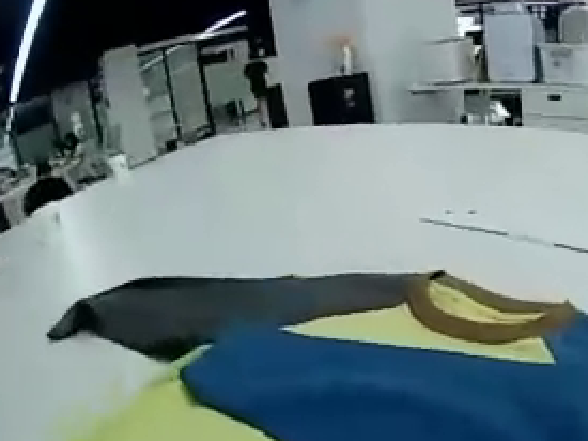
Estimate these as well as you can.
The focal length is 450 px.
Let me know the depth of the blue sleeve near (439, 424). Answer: ~21.7 cm
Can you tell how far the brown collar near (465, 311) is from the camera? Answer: ~31.2 cm
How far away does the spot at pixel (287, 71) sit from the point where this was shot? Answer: ~338.6 cm
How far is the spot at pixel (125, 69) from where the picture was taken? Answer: ~596.6 cm
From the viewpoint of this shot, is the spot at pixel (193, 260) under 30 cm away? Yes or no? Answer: no
